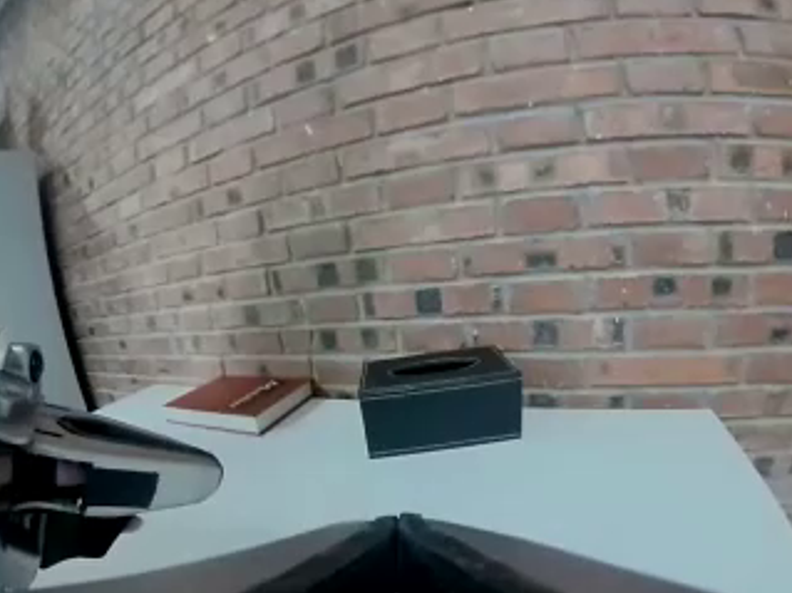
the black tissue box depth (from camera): 44.1 cm
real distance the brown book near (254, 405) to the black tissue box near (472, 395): 36.5 cm
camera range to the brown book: 58.9 cm
